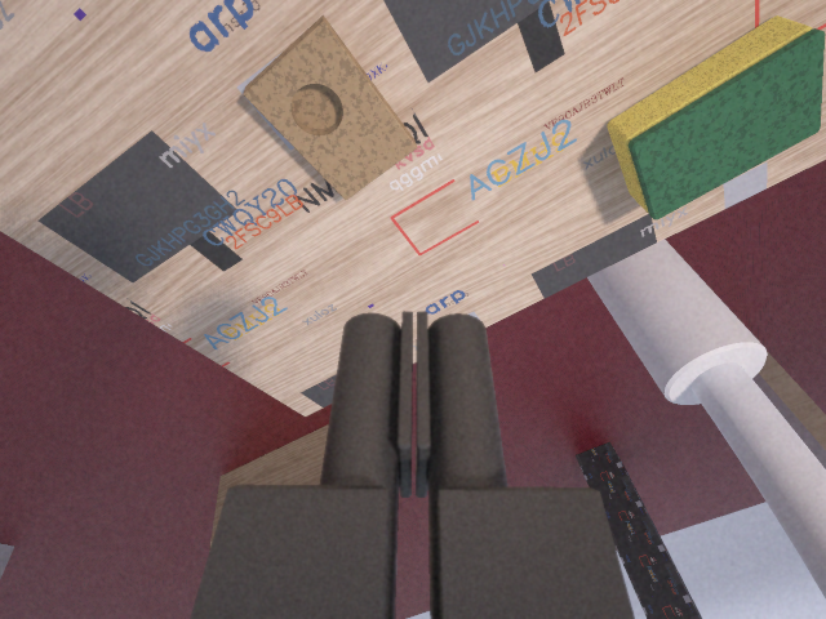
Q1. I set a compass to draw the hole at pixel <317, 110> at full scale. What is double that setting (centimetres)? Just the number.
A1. 2.3

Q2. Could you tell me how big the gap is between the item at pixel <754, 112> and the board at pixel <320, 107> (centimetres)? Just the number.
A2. 10.2

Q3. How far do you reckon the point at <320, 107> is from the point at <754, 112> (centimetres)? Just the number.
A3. 20.4

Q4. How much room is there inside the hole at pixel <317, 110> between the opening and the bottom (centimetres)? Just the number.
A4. 0.7

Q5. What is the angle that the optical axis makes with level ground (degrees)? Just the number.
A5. 44

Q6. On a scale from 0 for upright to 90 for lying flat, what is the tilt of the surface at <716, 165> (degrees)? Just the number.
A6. 90

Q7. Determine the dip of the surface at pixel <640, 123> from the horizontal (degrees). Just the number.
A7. 88

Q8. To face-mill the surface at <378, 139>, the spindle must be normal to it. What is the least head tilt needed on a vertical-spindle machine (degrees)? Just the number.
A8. 0

